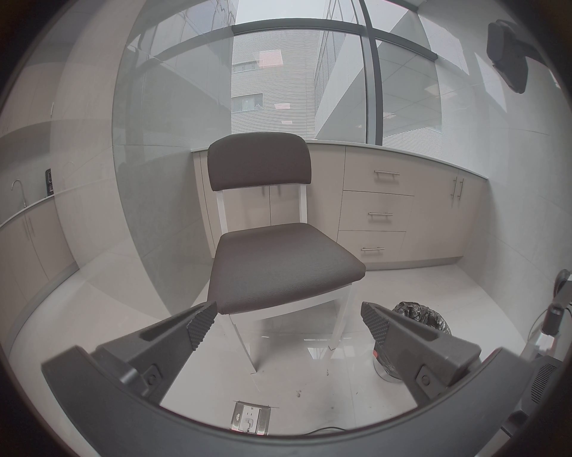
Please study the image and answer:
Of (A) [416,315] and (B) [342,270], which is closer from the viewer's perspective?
(B) [342,270]

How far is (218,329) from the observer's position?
0.61 metres

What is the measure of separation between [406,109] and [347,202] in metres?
1.24

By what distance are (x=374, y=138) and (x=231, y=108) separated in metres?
1.22

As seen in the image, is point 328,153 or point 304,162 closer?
point 304,162

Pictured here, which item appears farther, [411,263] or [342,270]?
[411,263]

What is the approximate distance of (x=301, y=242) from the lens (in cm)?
46.5

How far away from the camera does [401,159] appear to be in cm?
65.0

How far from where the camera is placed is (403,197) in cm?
73.0

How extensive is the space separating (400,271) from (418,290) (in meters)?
0.21

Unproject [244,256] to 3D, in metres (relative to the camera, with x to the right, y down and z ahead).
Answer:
(-0.110, 0.074, 0.399)

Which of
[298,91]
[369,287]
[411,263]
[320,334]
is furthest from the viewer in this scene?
[298,91]

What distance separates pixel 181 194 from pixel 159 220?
7.53 inches

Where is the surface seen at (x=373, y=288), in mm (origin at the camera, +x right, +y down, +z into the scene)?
(544, 374, 845)

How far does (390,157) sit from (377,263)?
68.2 centimetres

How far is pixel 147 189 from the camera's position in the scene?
0.45 m

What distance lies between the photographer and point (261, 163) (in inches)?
20.55

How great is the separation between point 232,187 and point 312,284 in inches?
16.96

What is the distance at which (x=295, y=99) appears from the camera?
1.11 metres

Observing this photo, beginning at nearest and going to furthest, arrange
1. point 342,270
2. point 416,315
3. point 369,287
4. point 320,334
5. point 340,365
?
point 342,270 → point 416,315 → point 340,365 → point 320,334 → point 369,287

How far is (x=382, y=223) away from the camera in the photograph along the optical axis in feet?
2.63

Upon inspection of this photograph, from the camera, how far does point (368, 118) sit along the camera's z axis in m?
1.01

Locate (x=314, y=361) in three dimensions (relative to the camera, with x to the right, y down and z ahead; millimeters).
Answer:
(112, 526, 485)
